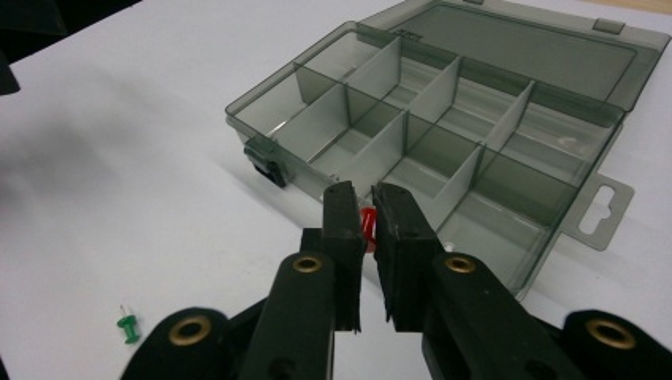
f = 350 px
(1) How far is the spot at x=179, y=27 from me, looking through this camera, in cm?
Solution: 38.9 cm
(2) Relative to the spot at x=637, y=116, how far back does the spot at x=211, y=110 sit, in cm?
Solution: 6.1 cm
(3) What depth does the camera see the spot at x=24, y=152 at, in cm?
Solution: 29.0 cm
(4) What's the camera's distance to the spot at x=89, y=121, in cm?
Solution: 30.5 cm
